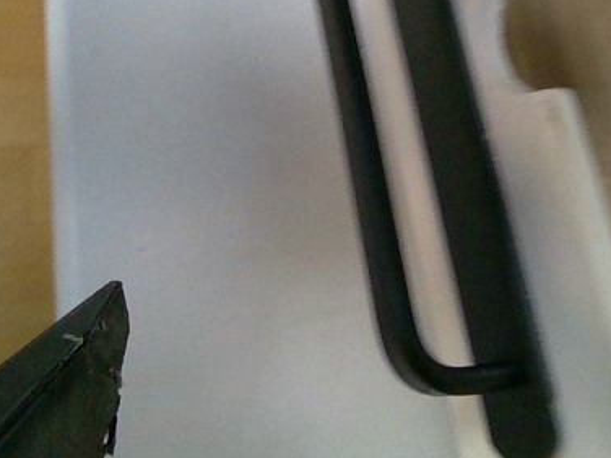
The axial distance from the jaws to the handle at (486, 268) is 5.9 cm.
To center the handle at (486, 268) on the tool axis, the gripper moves 3.4 cm to the right and 4.3 cm down.
